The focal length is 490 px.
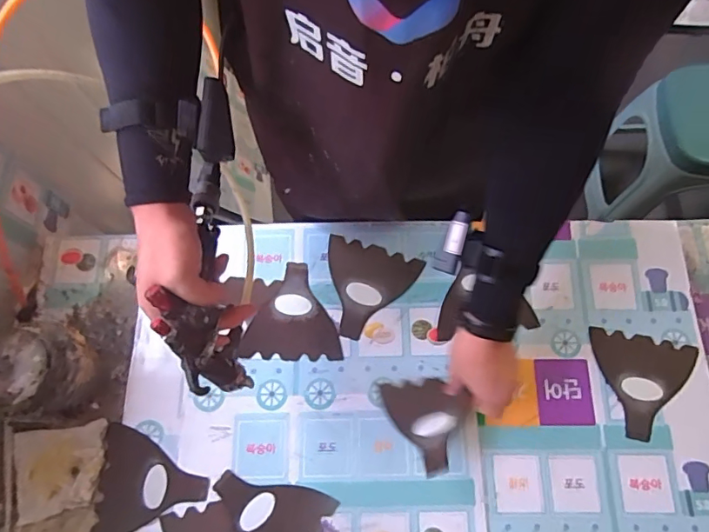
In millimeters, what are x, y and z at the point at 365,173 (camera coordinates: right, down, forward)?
(11, -90, 479)

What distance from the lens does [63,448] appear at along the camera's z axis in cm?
61.2

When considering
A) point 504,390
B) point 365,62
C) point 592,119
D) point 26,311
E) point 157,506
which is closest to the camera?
point 365,62

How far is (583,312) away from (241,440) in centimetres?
47.6

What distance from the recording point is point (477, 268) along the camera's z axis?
0.491 m

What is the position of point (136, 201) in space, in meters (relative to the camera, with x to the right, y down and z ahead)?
(-0.190, -0.056, 0.434)

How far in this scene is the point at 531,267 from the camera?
1.588 ft

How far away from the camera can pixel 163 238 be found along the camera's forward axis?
0.419m

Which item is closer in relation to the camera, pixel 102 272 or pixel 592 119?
pixel 592 119

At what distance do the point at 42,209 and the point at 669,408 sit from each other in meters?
0.892

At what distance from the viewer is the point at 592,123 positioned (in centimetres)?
41.0

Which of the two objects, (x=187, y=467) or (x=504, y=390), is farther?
(x=187, y=467)

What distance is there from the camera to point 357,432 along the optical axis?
0.609 m

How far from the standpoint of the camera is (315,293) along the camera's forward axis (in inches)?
26.16

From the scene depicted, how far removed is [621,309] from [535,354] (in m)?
0.135

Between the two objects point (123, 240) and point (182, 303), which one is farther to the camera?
point (123, 240)

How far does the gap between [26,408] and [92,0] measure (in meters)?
0.422

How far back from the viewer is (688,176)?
44.51 inches

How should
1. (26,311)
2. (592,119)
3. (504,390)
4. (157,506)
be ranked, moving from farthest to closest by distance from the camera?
(26,311), (157,506), (504,390), (592,119)

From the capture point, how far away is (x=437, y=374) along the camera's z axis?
634 mm

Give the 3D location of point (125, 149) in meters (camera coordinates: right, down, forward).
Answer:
(-0.196, -0.100, 0.428)

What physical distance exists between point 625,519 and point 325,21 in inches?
24.50

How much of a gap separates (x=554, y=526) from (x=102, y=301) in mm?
649
